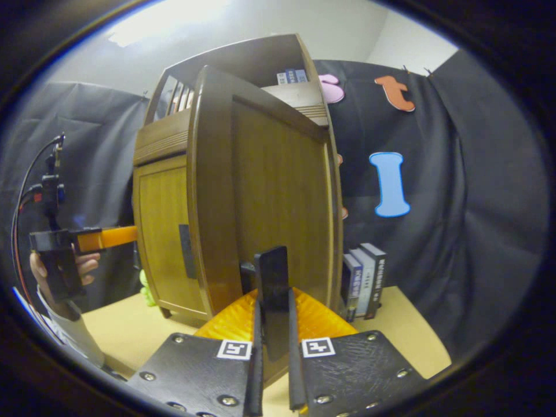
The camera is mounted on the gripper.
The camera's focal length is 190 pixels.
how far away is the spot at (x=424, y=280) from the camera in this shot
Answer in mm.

About 600mm

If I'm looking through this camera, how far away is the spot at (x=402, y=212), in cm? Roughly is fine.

About 64cm

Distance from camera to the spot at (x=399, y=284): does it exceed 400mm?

Yes

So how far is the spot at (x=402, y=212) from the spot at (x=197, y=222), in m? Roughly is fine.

About 0.77m

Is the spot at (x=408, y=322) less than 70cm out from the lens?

Yes

